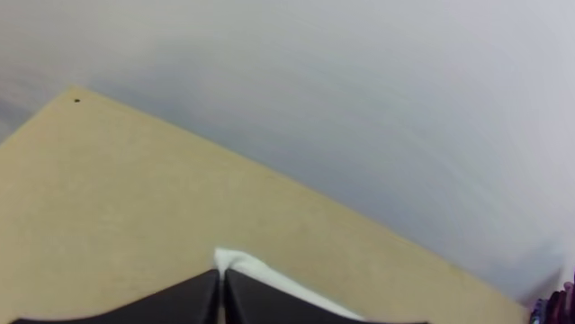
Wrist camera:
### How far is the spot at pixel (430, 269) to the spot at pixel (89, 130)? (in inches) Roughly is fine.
18 inches

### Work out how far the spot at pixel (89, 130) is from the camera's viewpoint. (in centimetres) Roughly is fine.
27 centimetres

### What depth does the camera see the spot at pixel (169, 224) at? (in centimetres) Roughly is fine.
24 centimetres

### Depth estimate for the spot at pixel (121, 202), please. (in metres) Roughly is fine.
0.23 metres

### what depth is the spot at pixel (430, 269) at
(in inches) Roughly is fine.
15 inches

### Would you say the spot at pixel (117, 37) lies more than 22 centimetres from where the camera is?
yes

